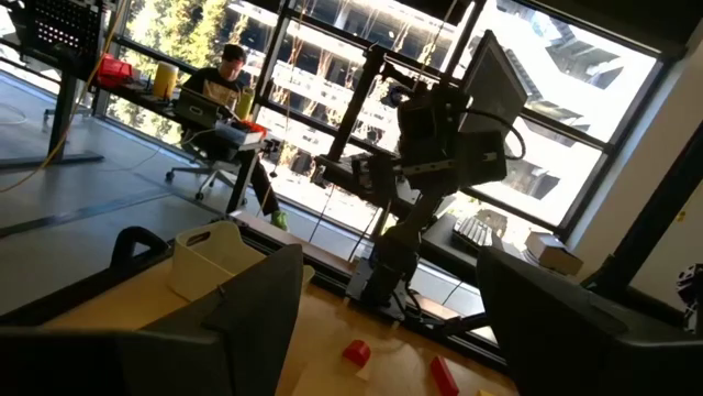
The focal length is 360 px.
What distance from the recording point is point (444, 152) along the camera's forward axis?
1.511 feet

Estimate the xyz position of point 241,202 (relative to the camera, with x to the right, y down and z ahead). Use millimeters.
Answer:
(-809, 13, 2525)

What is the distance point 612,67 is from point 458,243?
301.0cm

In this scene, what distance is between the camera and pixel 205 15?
11.028 ft

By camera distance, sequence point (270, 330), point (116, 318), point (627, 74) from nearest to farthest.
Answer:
point (270, 330), point (116, 318), point (627, 74)

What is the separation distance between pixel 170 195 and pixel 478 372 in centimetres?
287.4

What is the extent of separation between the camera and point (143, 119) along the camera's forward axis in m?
3.590

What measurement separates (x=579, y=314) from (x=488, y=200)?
3681 millimetres

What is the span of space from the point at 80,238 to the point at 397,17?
9.844ft

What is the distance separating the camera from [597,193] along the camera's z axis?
3272mm

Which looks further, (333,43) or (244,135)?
(333,43)

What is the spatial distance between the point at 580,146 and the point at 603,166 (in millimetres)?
279

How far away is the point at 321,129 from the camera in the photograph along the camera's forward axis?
11.215ft

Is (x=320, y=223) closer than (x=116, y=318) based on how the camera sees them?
No

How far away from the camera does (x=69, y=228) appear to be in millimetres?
2025

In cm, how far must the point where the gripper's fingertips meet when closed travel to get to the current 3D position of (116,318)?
48.5

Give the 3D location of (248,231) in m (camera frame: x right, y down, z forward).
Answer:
(-0.235, 0.067, 0.787)

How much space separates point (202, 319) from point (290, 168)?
3519 millimetres

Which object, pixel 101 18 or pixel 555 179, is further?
pixel 555 179

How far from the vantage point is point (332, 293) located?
732 mm

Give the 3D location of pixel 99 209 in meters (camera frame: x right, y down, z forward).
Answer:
(-1.685, 0.056, 2.319)

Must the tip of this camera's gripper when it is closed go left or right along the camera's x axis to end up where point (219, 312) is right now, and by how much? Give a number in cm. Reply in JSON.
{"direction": "left", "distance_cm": 3.5}

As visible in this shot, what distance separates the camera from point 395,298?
0.732 metres

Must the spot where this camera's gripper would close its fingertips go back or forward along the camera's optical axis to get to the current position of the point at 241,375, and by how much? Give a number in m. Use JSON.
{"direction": "back", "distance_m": 0.044}

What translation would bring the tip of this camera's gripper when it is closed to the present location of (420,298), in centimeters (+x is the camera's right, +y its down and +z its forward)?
(13.9, 20.4, 70.4)

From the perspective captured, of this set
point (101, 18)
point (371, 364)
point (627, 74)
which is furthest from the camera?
point (627, 74)

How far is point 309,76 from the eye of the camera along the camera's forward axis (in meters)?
3.396
